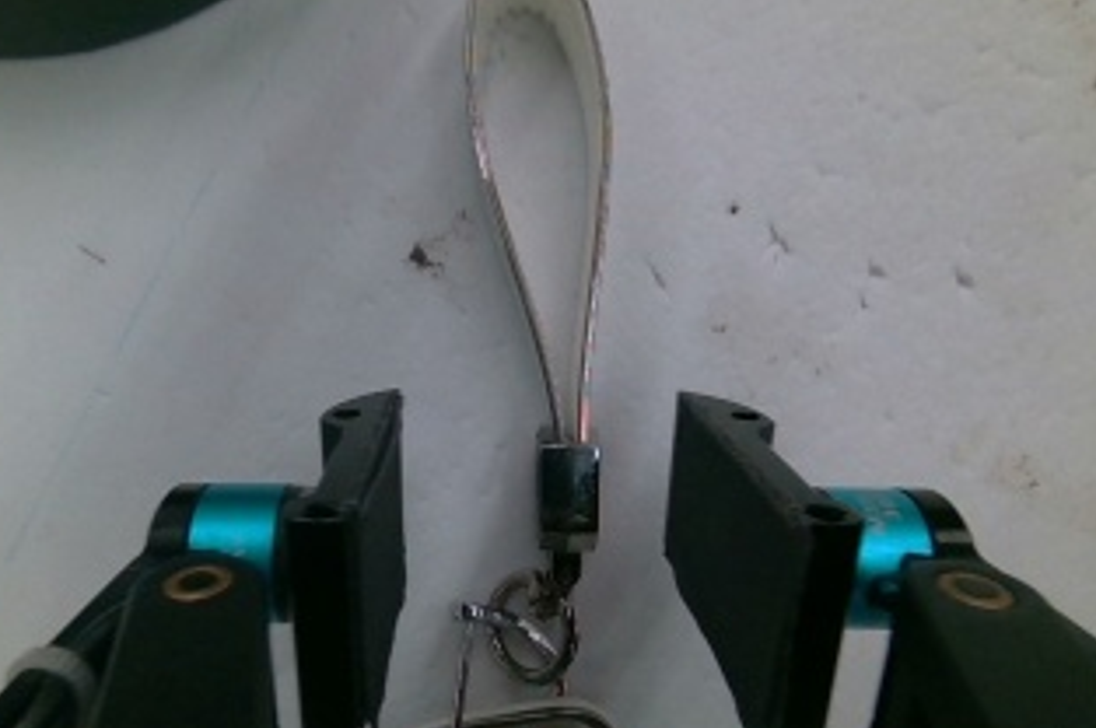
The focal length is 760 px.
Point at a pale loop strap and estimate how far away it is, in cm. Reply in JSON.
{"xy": [565, 400], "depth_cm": 12.6}
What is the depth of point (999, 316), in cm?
12.3
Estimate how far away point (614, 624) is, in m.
0.12
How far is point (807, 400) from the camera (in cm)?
12.4
